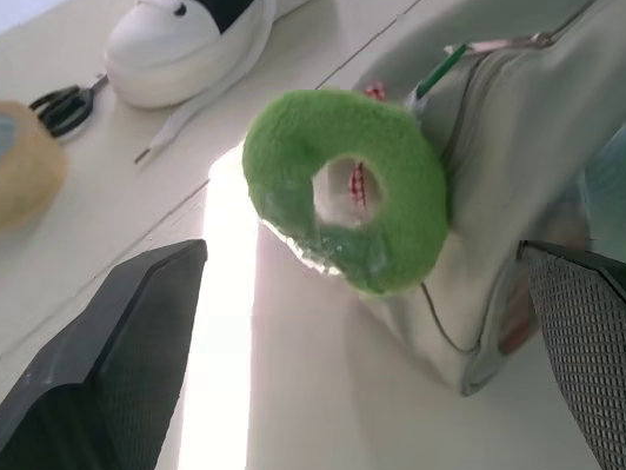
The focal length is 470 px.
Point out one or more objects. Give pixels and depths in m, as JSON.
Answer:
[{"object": "green plush keychain", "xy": [345, 185], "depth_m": 0.162}]

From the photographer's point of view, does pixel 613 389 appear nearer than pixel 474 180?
Yes

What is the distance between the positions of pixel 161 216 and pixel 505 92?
0.261 metres

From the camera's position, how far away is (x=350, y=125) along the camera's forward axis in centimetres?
13.6

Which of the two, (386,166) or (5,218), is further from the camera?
(5,218)

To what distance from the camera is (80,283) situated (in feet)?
1.012

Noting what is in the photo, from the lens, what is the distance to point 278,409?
235 millimetres

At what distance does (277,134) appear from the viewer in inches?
5.36

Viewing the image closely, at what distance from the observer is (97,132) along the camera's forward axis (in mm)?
399

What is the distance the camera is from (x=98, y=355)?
6.1cm

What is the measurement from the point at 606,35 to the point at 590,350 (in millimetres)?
88

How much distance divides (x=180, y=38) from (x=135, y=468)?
1.183 feet

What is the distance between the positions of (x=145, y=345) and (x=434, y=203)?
9.8 cm

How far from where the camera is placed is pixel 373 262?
0.148 meters

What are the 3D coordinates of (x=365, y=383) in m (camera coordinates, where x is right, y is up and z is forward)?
(0.026, -0.075, 0.234)

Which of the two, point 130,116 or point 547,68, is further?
point 130,116

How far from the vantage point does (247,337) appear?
0.267 metres

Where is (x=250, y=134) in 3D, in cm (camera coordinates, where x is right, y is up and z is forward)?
(-1.9, 3.0, 14.1)
